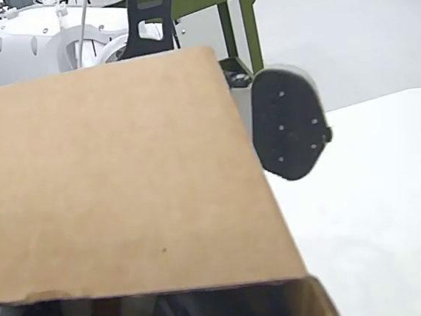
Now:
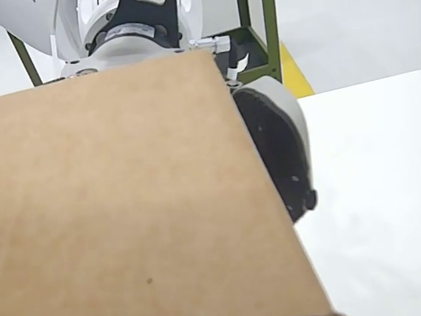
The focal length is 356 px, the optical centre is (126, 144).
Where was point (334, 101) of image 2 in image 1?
hidden
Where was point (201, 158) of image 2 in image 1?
moved
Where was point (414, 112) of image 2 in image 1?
[394, 132]
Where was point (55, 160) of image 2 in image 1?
moved
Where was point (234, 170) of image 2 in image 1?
moved
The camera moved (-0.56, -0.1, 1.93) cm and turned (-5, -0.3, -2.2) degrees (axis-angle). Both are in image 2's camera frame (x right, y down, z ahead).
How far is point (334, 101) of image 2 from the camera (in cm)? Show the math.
Match in image 1: hidden, so can't triangulate
Depth by eye ≈ 48.4 cm
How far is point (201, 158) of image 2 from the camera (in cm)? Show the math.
Match in image 1: it moved, so can't triangulate
Depth by eye ≈ 8.0 cm
